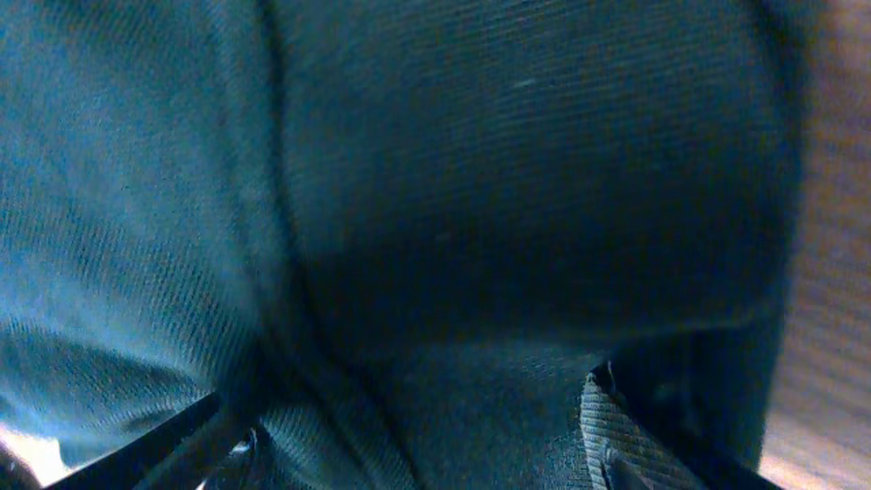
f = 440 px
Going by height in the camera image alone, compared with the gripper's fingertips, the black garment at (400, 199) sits higher.
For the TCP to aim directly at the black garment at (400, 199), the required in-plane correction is 0.006 metres to the left and 0.041 metres up.
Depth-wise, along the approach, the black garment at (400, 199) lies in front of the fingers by 0.015 metres.
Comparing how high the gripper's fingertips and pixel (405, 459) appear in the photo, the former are higher.
